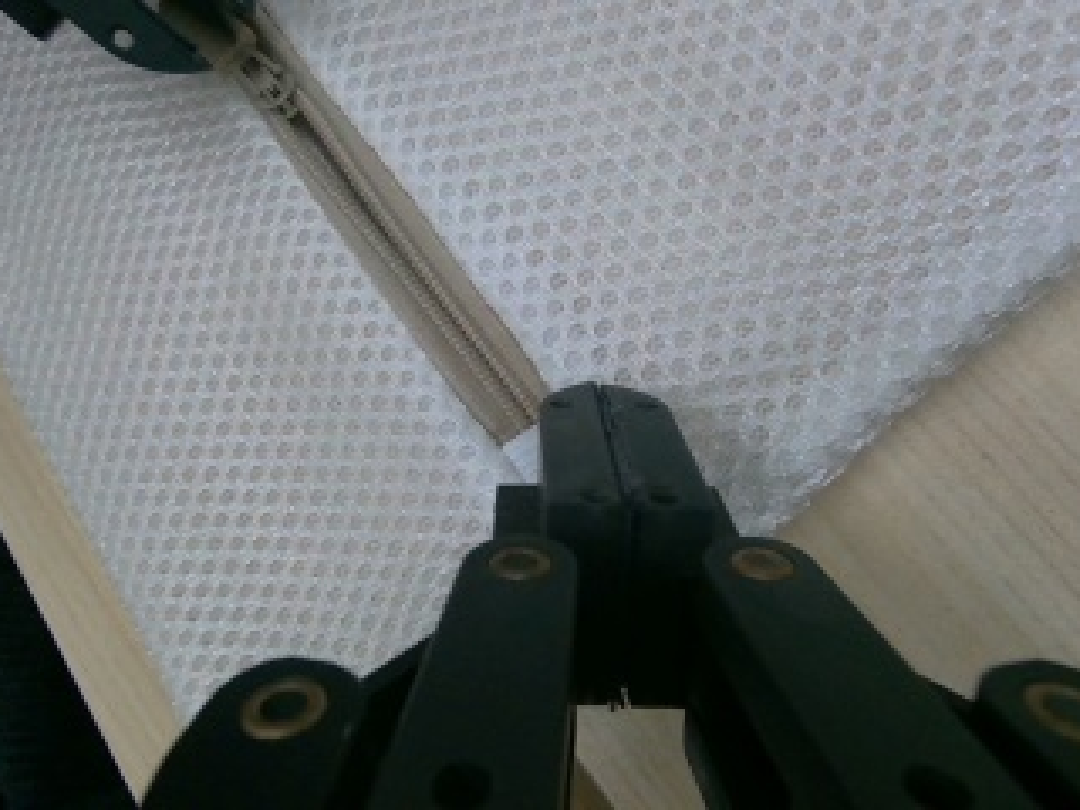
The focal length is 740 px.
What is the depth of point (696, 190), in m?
0.11
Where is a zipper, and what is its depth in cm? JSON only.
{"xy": [470, 345], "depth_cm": 12.1}
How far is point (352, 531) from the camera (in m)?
0.12
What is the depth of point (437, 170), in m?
0.12
